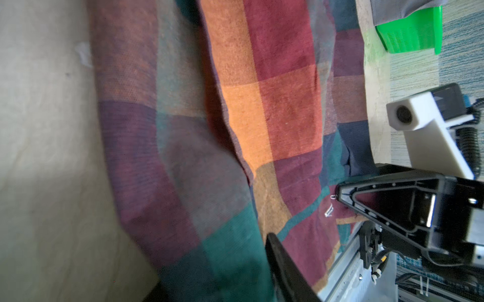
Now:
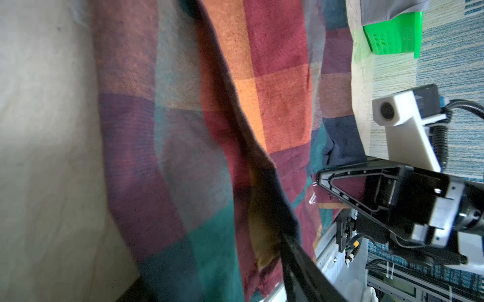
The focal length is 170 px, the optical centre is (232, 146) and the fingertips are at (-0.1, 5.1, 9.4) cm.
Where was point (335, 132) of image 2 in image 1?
[349, 138]
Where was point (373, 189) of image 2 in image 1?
[406, 205]
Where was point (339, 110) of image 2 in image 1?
[353, 114]
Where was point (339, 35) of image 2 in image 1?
[349, 36]
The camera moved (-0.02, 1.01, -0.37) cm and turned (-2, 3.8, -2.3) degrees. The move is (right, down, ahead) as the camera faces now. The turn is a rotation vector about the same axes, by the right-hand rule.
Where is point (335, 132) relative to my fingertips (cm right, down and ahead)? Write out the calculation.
In image 1: (349, 138)
Lens distortion: small
Without the rotation = (349, 138) rotated by (2, -3.8, 2.3) degrees = (334, 137)
Shift in y = 137 - 132 = 5 px, too small to triangulate
Depth ≈ 20.3 cm
Right of the camera ≈ 12.5 cm
Down from the camera ≈ -1.6 cm
From the fingertips = (right, down, depth) - fingertips = (12.5, -1.6, 20.3) - (-0.1, 5.1, 9.4) = (12.6, -6.7, 10.9) cm
Would the fingertips close on that exact spot? no
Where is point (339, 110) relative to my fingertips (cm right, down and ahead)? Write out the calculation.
In image 1: (353, 114)
Lens distortion: small
Without the rotation = (353, 114) rotated by (2, -3.8, 2.3) degrees = (339, 114)
Shift in y = 114 - 110 = 4 px, too small to triangulate
Depth ≈ 20.0 cm
Right of the camera ≈ 12.8 cm
Down from the camera ≈ -3.9 cm
From the fingertips = (right, down, depth) - fingertips = (12.8, -3.9, 20.0) - (-0.1, 5.1, 9.4) = (12.9, -9.0, 10.6) cm
Would the fingertips close on that exact spot? no
